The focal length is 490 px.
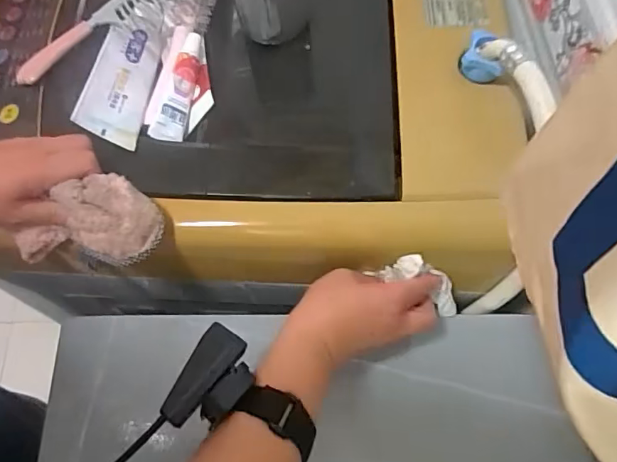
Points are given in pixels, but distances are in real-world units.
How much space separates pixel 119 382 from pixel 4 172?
0.214m

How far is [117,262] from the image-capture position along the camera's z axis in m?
0.376

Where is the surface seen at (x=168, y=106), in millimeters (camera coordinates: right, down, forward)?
(-130, -115, 443)

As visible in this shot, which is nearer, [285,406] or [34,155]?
[285,406]

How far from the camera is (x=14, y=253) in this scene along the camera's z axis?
450 millimetres

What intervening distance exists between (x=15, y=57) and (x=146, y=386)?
0.367 meters

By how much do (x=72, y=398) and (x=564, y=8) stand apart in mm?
583

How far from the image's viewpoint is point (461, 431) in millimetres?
445

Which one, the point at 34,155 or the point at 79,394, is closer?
the point at 34,155

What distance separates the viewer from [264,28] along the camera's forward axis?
452 mm

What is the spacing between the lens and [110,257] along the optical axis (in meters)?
0.378

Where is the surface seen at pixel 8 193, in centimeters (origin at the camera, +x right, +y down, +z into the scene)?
(-23.6, -3.0, 36.1)

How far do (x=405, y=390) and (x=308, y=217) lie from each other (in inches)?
7.06

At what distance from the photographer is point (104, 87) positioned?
17.06 inches

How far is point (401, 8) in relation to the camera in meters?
0.481

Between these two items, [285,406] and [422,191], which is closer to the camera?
[285,406]

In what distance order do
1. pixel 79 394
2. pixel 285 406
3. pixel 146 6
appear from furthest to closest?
1. pixel 146 6
2. pixel 79 394
3. pixel 285 406

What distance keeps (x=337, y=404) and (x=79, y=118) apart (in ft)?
1.121

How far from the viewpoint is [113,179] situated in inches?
15.00

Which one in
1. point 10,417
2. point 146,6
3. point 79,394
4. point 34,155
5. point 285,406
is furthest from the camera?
point 10,417

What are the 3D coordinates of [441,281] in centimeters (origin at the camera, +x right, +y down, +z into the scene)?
(11.4, 4.5, 44.6)

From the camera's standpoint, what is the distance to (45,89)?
1.492ft

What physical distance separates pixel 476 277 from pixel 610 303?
0.316 meters
